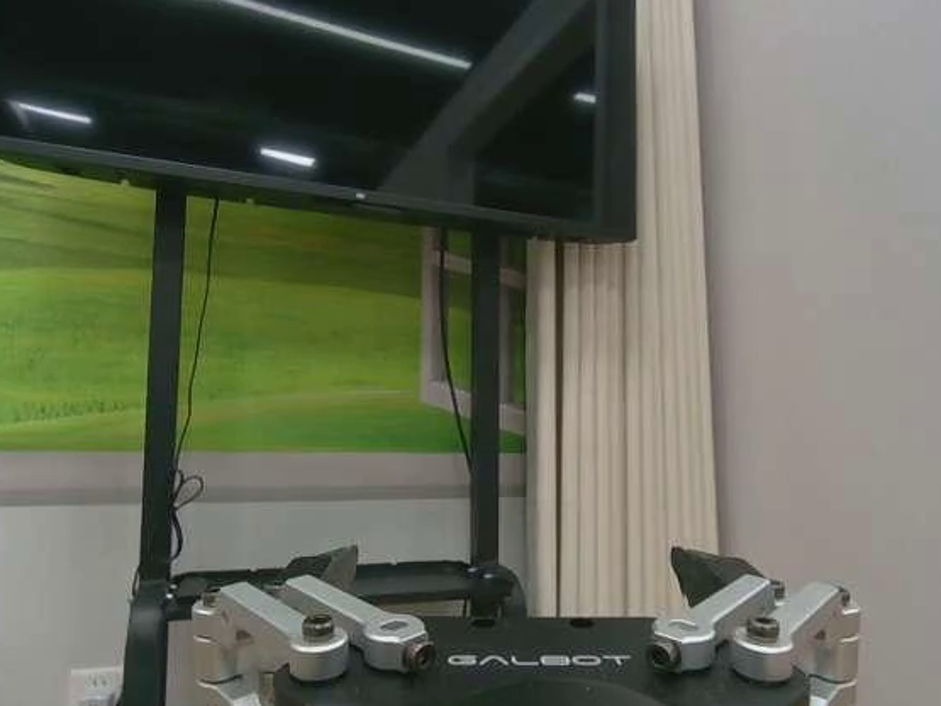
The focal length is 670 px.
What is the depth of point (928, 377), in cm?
91.4
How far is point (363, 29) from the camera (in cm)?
98.2
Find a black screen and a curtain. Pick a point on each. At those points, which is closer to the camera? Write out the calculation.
Black screen: pixel (290, 97), depth ≈ 94.0 cm
Curtain: pixel (619, 421), depth ≈ 120.6 cm
Comparison: 94.0 < 120.6
Answer: black screen
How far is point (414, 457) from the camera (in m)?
1.221
